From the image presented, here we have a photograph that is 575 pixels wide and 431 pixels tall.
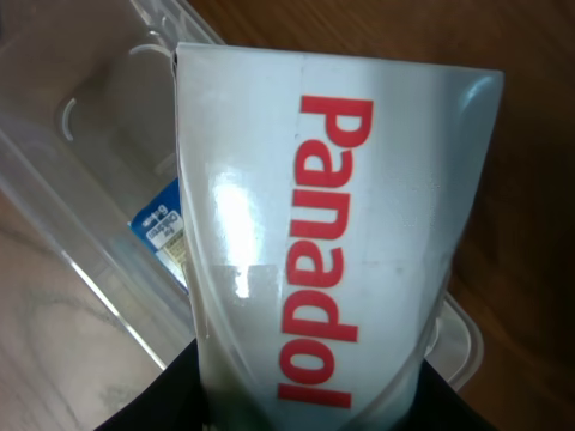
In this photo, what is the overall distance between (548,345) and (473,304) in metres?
0.067

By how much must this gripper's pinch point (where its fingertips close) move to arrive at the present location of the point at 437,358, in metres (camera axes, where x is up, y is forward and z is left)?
(-0.075, 0.197, -0.112)

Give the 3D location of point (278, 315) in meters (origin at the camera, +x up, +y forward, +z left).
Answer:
(-0.016, 0.062, 0.001)

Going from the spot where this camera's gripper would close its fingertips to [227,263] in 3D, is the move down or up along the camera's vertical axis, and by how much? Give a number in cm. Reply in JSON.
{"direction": "up", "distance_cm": 2.7}

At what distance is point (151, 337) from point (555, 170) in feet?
1.108

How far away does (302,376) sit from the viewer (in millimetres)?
64

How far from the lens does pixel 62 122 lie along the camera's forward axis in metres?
0.299

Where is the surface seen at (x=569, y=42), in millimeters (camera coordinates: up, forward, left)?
(140, 302, -228)

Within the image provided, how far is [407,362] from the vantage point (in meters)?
0.063

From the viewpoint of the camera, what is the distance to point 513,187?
0.976 feet

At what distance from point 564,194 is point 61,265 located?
39.2cm

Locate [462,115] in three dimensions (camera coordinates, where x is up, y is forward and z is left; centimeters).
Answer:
(1.5, 5.7, -2.6)

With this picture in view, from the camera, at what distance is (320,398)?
64 millimetres

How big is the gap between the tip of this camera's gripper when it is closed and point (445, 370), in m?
0.244

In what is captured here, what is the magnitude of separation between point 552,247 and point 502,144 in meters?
0.090

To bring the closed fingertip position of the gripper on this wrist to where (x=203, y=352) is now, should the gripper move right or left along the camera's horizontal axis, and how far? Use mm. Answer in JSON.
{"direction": "left", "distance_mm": 18}

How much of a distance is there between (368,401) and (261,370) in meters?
0.018

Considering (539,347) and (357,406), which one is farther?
(539,347)

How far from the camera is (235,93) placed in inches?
2.26

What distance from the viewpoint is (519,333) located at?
0.292m

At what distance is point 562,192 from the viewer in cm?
29.7

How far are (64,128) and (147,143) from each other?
65 mm

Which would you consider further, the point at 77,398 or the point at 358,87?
the point at 77,398

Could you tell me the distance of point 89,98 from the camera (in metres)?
0.300

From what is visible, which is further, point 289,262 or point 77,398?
point 77,398
